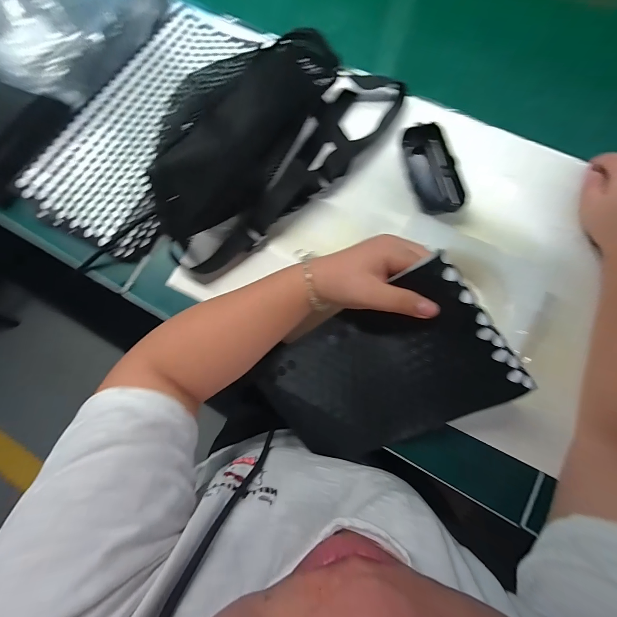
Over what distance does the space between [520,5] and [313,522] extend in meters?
0.95

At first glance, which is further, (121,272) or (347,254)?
(121,272)

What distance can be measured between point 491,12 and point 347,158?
629mm

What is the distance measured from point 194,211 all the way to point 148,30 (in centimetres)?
27.0

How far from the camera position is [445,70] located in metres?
0.74

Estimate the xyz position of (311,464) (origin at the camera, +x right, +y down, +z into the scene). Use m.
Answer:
(0.003, 0.154, 0.306)

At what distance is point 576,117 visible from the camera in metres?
0.53

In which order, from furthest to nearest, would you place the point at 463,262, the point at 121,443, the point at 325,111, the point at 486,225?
the point at 325,111 → the point at 486,225 → the point at 463,262 → the point at 121,443

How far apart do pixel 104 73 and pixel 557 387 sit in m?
0.63

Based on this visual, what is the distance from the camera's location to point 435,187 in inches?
14.34

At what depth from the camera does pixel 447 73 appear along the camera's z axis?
735mm

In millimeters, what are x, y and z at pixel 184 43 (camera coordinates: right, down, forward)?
(-164, -353, 413)

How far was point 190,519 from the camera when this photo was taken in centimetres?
20.5

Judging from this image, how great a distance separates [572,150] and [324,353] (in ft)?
1.88

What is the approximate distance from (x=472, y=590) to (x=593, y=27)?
82.6 centimetres

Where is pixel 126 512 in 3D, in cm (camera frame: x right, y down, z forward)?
(-10.7, 12.0, 18.3)

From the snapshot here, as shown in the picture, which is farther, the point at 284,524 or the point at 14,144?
the point at 14,144

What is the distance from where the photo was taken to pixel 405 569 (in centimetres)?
21.4

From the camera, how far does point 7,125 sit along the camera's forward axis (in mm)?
355

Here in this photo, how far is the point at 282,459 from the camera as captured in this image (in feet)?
0.98

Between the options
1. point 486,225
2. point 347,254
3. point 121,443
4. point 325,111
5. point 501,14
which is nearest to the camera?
point 121,443

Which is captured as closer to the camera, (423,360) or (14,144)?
(423,360)

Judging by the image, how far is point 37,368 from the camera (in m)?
1.15
